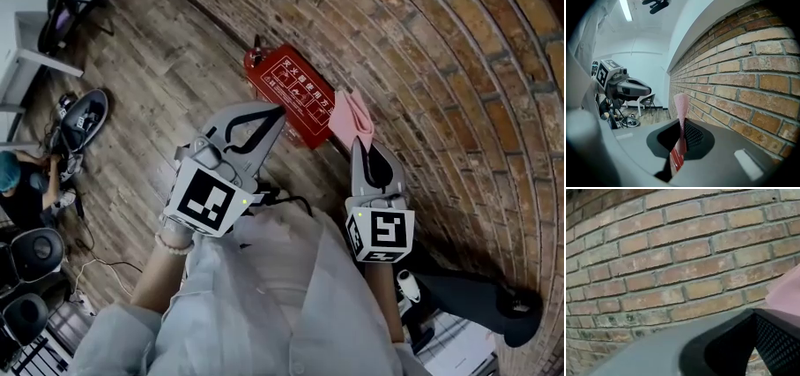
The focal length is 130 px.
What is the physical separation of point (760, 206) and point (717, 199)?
136 millimetres

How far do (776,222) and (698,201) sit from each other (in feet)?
0.833

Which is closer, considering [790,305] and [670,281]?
[790,305]

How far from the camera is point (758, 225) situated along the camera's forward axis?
0.320 m

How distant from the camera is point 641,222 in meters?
0.425

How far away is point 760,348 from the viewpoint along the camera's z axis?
0.098 metres

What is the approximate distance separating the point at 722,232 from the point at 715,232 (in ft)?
0.069

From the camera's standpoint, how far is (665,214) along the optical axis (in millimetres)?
395

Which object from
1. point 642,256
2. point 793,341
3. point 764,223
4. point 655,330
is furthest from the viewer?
point 655,330

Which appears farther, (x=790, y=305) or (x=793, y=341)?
(x=790, y=305)

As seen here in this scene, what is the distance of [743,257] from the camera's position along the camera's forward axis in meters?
0.355

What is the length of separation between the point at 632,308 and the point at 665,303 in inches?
5.10

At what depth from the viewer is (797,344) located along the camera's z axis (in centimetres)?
5.3

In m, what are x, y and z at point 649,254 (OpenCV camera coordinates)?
(-0.104, -0.083, 0.438)

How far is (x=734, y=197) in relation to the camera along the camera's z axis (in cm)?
31.9

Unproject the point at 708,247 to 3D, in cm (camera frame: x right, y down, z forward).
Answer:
(6.8, -10.0, 37.8)

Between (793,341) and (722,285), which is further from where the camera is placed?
(722,285)

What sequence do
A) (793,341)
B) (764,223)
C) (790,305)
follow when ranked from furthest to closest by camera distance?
(764,223)
(790,305)
(793,341)

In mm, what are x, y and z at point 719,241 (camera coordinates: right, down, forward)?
(99, -117, 364)

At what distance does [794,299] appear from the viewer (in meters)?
0.155

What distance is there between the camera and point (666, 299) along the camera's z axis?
0.456m

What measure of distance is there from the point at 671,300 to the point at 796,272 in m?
0.371

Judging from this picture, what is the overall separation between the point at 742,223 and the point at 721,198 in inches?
3.93
